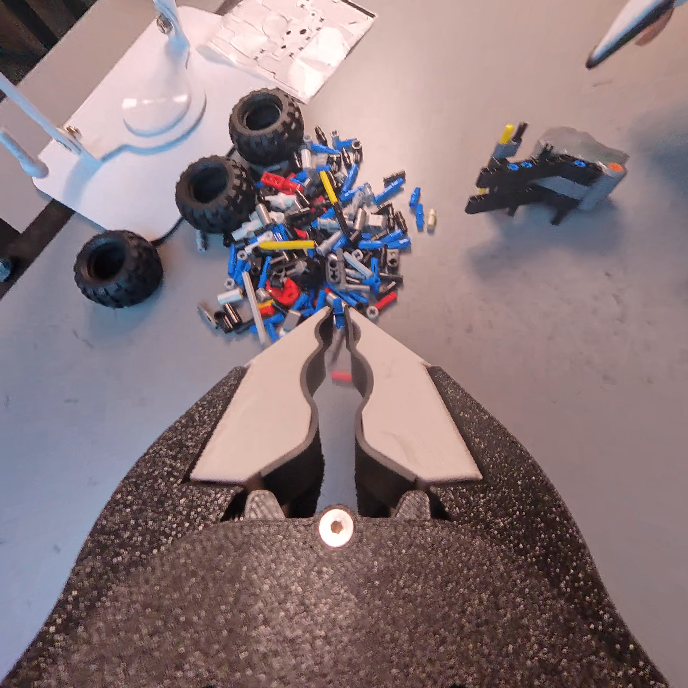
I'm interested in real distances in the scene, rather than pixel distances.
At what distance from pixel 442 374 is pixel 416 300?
0.345ft

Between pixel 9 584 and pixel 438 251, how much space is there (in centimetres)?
34.4

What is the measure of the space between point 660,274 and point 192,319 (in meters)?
0.299

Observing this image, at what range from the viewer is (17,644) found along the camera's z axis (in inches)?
6.85

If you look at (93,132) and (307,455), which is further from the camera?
(93,132)

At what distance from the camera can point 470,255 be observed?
0.630ft

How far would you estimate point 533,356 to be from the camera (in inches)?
6.79

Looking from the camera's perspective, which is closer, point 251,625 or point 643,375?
point 251,625

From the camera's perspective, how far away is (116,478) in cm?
19.0

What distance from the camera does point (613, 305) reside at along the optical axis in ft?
0.565

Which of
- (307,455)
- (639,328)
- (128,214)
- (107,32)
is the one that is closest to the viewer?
(307,455)

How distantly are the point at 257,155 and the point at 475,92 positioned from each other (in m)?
0.172

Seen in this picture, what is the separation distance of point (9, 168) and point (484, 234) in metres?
0.420

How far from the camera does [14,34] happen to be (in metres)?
1.494

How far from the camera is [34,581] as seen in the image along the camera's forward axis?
18.2 cm

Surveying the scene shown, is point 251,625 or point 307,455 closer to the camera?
point 251,625

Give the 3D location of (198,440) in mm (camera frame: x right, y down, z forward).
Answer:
(-36, 24, 72)

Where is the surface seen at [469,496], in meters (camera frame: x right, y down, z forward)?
(0.026, 0.032, 0.061)

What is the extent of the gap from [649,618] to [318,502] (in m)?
0.166

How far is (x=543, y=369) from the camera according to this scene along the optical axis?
0.170m

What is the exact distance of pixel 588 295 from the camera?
6.92 inches

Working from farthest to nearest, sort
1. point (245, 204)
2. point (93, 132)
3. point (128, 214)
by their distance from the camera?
point (93, 132), point (128, 214), point (245, 204)

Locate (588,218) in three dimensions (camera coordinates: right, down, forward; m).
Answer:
(0.156, -0.081, 0.186)
